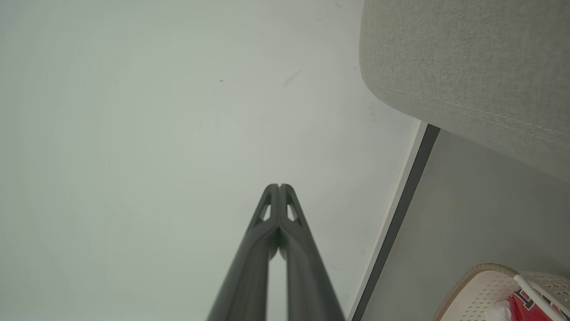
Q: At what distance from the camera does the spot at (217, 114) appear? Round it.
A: From where the picture was taken, the spot at (217, 114) is about 55cm away.
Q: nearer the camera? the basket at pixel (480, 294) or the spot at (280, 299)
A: For the basket at pixel (480, 294) versus the spot at (280, 299), closer to the camera is the basket at pixel (480, 294).
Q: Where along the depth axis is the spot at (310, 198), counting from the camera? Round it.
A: The distance from the camera to the spot at (310, 198) is 68cm.
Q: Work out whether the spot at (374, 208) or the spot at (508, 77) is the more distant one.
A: Checking the spot at (374, 208) against the spot at (508, 77), the farther from the camera turns out to be the spot at (374, 208).
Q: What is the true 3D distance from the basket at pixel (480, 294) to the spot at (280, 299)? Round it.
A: A straight line from the basket at pixel (480, 294) to the spot at (280, 299) would be 68cm long.
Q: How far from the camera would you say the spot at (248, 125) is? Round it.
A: The distance from the camera to the spot at (248, 125) is 56cm.
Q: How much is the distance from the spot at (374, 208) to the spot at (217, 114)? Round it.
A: The vector from the spot at (374, 208) to the spot at (217, 114) has a length of 53cm.
